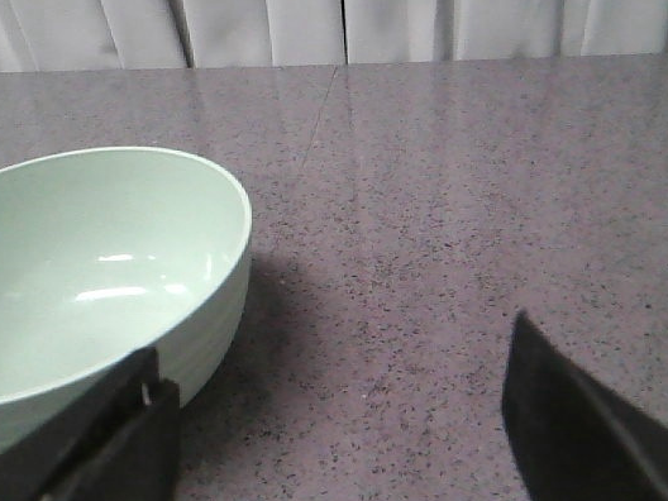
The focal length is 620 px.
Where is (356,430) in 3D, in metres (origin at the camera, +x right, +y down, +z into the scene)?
(0.011, 0.090, 0.317)

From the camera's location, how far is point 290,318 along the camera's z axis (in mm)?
386

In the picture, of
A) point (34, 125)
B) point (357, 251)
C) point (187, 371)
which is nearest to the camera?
point (187, 371)

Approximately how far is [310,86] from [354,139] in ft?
0.48

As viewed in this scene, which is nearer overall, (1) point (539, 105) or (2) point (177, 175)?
(2) point (177, 175)

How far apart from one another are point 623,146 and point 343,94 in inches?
10.98

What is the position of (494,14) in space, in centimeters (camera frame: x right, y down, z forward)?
(17.4, -25.6, 67.1)

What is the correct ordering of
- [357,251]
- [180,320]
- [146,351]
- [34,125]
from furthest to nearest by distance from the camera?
[34,125] > [357,251] > [180,320] > [146,351]

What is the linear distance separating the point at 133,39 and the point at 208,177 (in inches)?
18.68

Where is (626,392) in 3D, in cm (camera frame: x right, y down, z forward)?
(14.8, 7.1, 32.4)

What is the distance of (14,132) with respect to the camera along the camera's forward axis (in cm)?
64.6

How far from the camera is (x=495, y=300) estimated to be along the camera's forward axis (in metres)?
0.39

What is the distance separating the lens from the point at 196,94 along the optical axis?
2.267ft

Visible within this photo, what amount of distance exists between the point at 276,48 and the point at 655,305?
518mm

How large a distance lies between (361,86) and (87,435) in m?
0.63

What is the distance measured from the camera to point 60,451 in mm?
80

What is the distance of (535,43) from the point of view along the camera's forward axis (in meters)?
0.69

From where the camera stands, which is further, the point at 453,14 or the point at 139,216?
the point at 453,14

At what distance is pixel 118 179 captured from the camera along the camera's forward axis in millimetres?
381

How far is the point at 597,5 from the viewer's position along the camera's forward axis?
655 mm

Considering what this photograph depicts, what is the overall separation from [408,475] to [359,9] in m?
0.54

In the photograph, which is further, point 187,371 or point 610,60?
point 610,60

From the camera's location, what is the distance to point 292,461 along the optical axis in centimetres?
30.6
